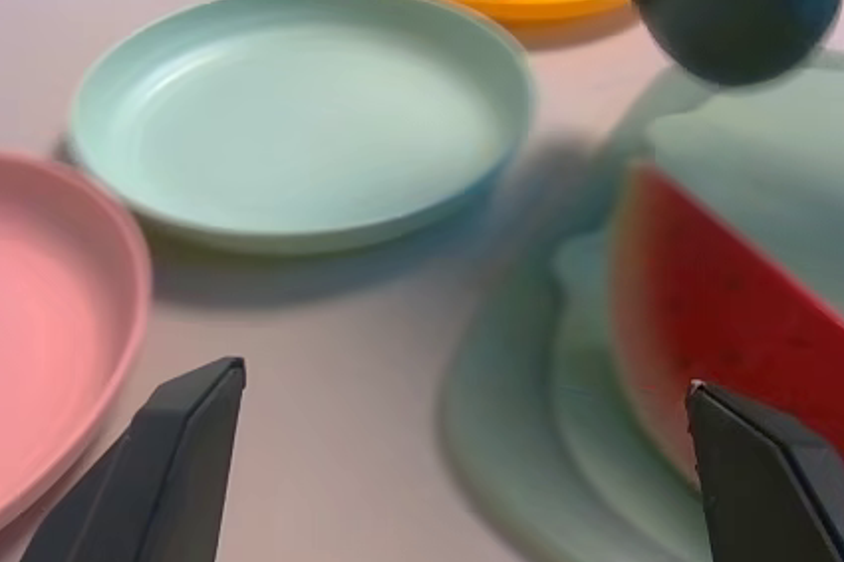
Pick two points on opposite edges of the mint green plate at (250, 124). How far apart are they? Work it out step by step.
Real size ≈ 18.4 cm
Endpoints: (70, 142), (532, 96)
Size in pixels = √((532 − 70)² + (142 − 96)²) = 464 px
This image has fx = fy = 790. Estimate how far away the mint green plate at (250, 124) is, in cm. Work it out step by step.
Depth = focal length × real size / size in pixels = 790 × 18.4 / 464 = 31.3 cm
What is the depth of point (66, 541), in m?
0.082
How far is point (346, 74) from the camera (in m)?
0.369
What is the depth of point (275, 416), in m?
0.240
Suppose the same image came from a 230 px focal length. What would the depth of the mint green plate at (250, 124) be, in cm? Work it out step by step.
Depth = focal length × real size / size in pixels = 230 × 18.4 / 464 = 9.1 cm
